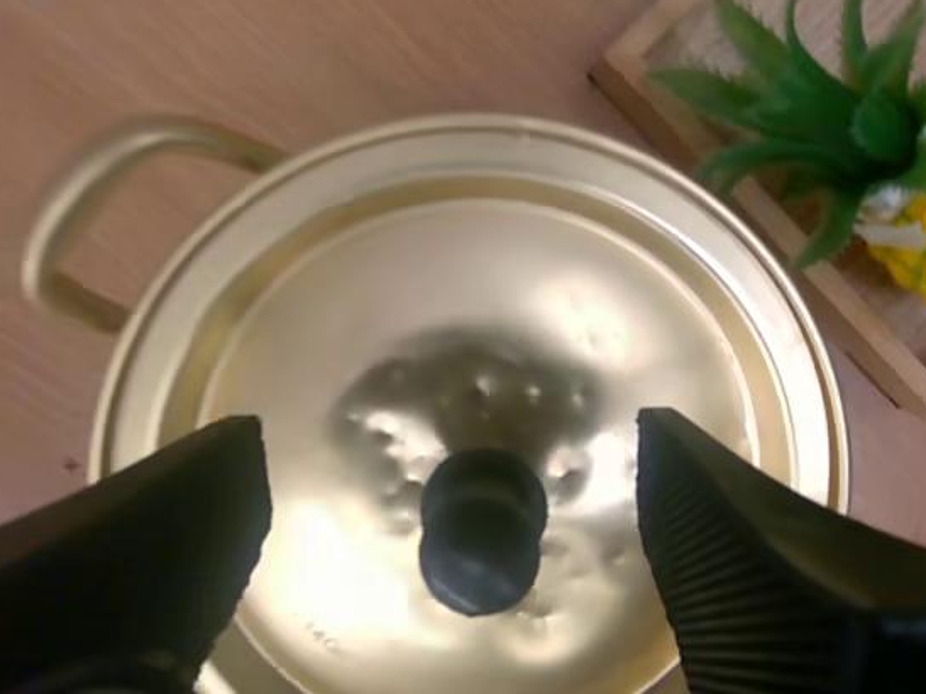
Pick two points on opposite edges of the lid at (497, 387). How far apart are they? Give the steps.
Actual size ≈ 14.8 cm
Edge pixels: (247, 638), (699, 186)
Size in pixels = √((699 − 247)² + (638 − 186)²) = 639 px
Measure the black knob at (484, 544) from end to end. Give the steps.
Actual size ≈ 3.3 cm
Edge pixels: (484, 449), (484, 615)
Size in pixels = 615 − 449 = 166 px
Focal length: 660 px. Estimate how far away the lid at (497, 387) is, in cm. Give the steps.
Depth = focal length × actual size ÷ size in pixels = 660 × 14.8 ÷ 639 = 15.3 cm
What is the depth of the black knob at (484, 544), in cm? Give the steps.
Depth = focal length × actual size ÷ size in pixels = 660 × 3.3 ÷ 166 = 13.1 cm
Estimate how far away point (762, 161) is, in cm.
16.7
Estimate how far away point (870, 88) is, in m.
0.156
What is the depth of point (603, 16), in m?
0.214
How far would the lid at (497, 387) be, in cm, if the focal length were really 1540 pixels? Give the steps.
Depth = focal length × actual size ÷ size in pixels = 1540 × 14.8 ÷ 639 = 35.7 cm
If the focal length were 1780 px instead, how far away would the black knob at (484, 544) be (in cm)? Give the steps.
Depth = focal length × actual size ÷ size in pixels = 1780 × 3.3 ÷ 166 = 35.4 cm
